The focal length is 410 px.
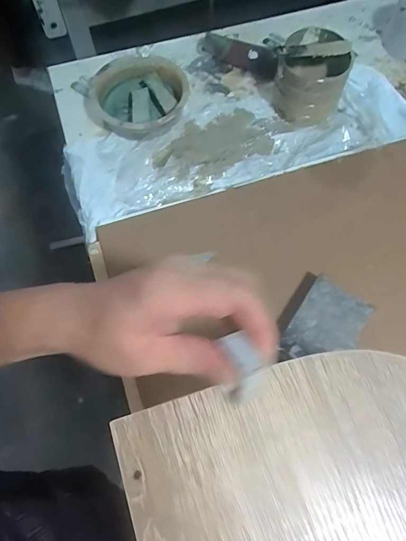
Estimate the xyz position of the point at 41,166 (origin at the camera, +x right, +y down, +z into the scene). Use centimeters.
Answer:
(-64.6, -41.7, 162.3)

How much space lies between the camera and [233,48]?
0.597 meters

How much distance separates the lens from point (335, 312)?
42.4cm

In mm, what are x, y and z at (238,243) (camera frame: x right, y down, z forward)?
(40, -31, 458)

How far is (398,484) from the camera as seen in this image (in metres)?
0.230

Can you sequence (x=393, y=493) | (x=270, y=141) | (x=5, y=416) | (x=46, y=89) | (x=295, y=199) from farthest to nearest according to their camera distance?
(x=46, y=89), (x=5, y=416), (x=270, y=141), (x=295, y=199), (x=393, y=493)

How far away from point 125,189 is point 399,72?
1.468 feet

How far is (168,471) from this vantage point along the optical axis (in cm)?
23.1

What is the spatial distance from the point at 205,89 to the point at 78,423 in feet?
3.528

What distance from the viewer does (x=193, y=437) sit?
9.36 inches

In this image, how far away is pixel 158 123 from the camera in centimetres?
52.3

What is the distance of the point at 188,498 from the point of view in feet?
0.742

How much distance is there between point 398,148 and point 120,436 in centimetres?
48.6

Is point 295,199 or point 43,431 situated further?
point 43,431

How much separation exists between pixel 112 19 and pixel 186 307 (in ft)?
4.541

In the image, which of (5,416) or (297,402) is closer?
(297,402)

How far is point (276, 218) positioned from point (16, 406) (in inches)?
43.52

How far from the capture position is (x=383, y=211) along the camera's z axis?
51.2 centimetres

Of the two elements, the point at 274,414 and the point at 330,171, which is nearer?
the point at 274,414

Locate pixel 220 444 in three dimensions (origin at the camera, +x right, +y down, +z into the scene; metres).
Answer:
(0.010, 0.101, 0.237)

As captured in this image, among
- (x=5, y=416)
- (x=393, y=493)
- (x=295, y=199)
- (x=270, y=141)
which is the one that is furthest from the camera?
(x=5, y=416)

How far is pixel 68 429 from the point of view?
1.254 meters

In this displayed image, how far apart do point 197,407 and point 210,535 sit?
66 millimetres
